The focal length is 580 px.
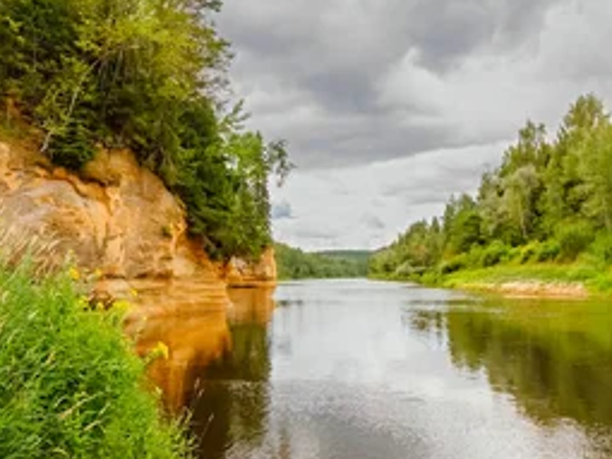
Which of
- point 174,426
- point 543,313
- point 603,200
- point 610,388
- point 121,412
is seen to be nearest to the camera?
point 121,412

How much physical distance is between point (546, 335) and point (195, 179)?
873 inches

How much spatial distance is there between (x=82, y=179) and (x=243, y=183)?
3001 centimetres

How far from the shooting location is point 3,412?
440 centimetres

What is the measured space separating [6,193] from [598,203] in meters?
61.8

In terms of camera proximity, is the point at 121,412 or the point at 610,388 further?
the point at 610,388

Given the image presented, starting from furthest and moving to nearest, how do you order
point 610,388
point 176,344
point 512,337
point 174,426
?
1. point 512,337
2. point 176,344
3. point 610,388
4. point 174,426

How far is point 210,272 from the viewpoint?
36.1 m

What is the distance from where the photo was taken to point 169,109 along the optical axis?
2837cm

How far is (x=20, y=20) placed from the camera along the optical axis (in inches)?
816

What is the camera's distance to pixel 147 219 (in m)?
27.0

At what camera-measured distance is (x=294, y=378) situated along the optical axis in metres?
16.3

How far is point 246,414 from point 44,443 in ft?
24.4

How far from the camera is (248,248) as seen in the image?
162ft

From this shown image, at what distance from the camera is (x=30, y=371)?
520 centimetres

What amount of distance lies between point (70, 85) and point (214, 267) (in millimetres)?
19295

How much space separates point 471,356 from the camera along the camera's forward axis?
803 inches

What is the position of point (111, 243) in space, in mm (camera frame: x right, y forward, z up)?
(-7773, 22253, -485)

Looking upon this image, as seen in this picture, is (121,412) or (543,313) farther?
(543,313)

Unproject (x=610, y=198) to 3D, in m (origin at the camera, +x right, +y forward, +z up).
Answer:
(31.41, 63.27, 3.64)

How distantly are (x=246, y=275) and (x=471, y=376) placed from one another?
5041cm

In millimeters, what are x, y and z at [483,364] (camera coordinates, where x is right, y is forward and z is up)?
(5391, 18930, -4084)

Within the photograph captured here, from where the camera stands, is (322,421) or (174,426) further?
(322,421)
